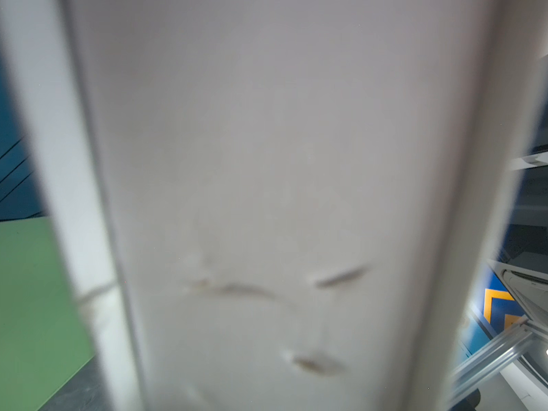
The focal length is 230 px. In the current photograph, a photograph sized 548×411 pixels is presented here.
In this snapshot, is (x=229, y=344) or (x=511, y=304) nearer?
(x=229, y=344)

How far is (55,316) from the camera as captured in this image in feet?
0.876

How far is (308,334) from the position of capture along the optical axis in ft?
0.224

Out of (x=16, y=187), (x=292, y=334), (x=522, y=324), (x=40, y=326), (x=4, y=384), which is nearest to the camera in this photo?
(x=292, y=334)

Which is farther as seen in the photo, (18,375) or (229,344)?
(18,375)

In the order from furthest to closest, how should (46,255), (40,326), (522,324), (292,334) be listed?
(522,324)
(46,255)
(40,326)
(292,334)

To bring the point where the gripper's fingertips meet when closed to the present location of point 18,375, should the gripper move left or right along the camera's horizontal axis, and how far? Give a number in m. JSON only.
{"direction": "left", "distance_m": 0.239}

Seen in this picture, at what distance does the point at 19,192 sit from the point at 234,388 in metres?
0.742

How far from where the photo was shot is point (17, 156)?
44.6 centimetres

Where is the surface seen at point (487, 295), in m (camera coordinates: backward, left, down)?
(-0.655, -0.586, 0.230)

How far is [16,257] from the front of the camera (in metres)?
0.267

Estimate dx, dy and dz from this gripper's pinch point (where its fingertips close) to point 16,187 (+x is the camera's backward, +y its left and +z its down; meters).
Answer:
(-0.409, 0.584, -0.088)

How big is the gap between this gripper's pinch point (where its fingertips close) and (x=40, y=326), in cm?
30.8

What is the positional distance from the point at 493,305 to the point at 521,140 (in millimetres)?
828

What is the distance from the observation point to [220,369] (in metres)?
0.072

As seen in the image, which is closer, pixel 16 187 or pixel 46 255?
pixel 46 255

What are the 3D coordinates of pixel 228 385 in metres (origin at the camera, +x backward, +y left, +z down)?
(-0.072, 0.014, 0.053)

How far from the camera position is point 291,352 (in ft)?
0.223

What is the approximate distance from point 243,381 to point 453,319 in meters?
0.069

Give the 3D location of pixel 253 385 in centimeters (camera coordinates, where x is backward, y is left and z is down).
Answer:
(-7.0, 0.6, 5.1)

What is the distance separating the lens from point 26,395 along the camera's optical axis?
0.210 meters

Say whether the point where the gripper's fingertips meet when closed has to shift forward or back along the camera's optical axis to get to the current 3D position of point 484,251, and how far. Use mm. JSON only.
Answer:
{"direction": "back", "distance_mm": 21}

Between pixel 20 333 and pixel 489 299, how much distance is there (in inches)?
37.75

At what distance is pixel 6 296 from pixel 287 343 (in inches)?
13.37

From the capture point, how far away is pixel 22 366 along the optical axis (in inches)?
8.56

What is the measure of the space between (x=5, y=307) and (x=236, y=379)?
316 millimetres

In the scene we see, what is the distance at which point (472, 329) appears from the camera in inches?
25.78
